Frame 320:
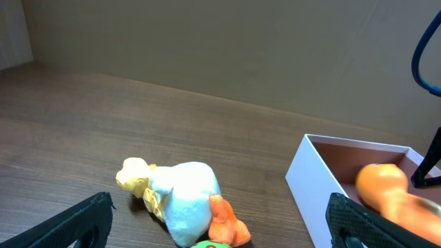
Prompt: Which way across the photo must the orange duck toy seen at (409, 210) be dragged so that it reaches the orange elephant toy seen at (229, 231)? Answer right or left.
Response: left

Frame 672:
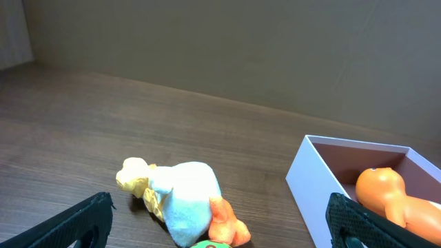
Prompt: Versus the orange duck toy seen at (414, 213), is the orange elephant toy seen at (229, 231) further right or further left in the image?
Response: left

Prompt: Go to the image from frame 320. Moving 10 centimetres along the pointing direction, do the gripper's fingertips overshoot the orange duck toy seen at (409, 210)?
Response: no

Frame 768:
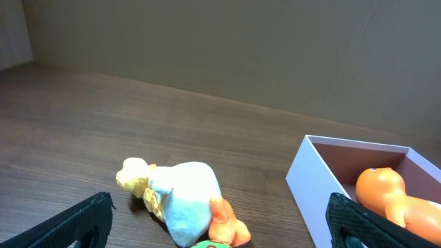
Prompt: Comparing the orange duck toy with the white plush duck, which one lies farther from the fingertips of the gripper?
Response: orange duck toy

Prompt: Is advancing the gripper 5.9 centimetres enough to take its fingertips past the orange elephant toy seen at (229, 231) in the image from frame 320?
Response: no

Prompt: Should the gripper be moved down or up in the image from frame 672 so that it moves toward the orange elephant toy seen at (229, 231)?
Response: down

